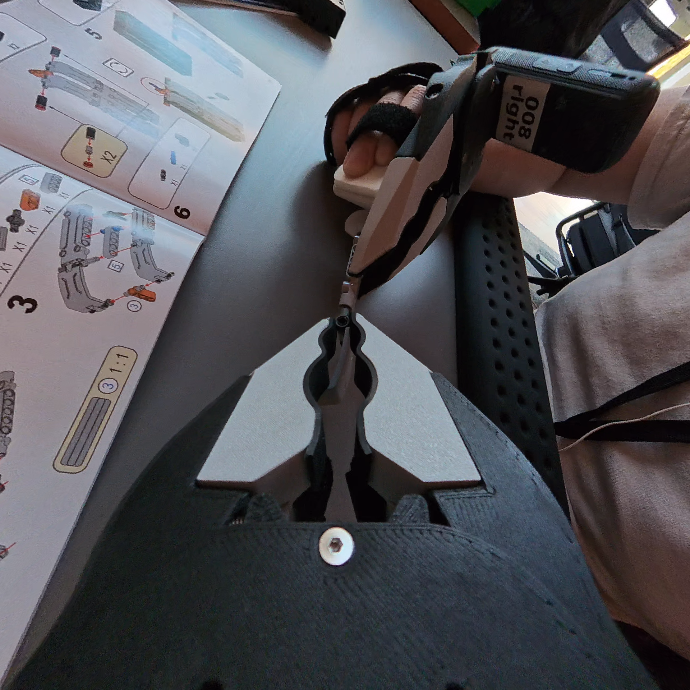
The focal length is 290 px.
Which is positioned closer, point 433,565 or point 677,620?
point 433,565

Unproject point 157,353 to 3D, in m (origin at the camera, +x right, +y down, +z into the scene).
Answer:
(-0.085, 0.004, 0.131)

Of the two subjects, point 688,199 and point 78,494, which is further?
point 688,199

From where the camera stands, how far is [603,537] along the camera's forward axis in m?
0.217

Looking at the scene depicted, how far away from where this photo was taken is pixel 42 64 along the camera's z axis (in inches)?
5.63

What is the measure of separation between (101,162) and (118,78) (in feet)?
0.218

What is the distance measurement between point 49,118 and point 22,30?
0.188 ft

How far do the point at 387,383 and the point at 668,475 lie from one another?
239 millimetres

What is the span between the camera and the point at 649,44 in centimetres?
86.9

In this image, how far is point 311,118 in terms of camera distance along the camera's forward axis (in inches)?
9.94

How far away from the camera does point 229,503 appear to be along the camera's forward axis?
0.060 metres

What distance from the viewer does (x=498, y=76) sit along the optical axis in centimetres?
18.5

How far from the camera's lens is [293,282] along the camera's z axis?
18.4 cm

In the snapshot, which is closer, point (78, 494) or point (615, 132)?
point (78, 494)

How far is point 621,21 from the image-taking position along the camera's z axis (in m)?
0.938

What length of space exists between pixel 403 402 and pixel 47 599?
0.424ft

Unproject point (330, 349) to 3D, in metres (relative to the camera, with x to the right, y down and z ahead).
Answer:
(-0.006, 0.002, 0.128)

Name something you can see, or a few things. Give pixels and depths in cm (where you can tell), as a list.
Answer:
- open white instruction booklet (93, 187): 13.8 cm
- small black pin (341, 321)
- black perforated chair armrest (496, 317): 26.2 cm
- dark grey tabletop (261, 209): 19.1 cm
